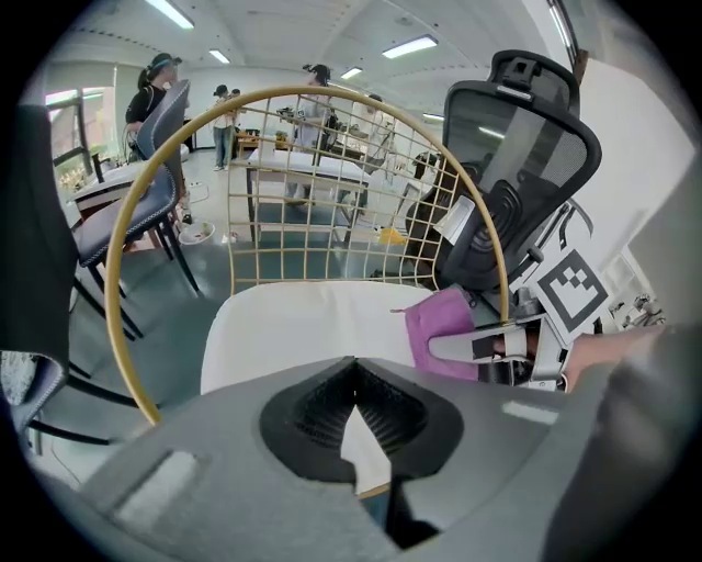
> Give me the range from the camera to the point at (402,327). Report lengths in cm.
26.4
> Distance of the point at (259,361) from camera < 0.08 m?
no
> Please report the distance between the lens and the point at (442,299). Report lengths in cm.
20.3
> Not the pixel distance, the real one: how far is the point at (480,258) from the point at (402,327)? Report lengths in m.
0.475
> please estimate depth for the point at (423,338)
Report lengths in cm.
19.0
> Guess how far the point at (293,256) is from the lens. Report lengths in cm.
97.9
